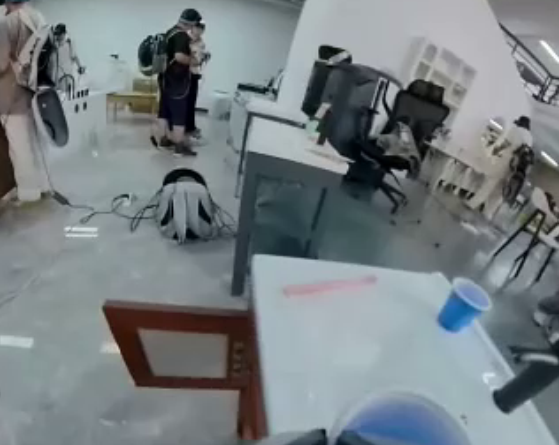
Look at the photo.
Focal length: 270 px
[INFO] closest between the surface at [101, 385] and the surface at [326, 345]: The surface at [326, 345].
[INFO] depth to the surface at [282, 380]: 24.7 cm.
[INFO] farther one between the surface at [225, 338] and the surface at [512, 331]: The surface at [512, 331].
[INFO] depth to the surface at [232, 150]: 352.0 cm.
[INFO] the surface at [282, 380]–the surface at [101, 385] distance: 100.7 cm.
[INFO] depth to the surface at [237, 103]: 298.4 cm.
